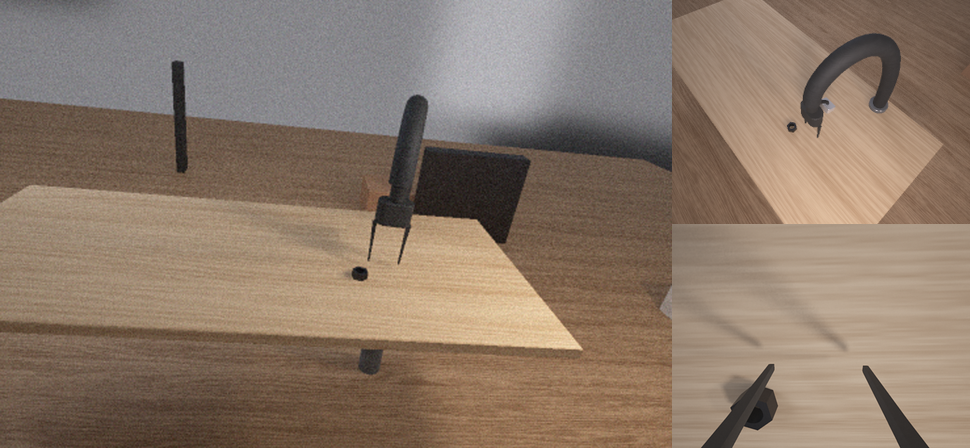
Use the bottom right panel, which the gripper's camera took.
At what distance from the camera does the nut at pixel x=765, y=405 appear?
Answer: Maybe 14.7 cm.
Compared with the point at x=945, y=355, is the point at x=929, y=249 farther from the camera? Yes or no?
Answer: No
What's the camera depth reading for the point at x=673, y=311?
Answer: Approximately 14.2 cm.
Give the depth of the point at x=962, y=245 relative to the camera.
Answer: The point at x=962, y=245 sits about 12.0 cm away.
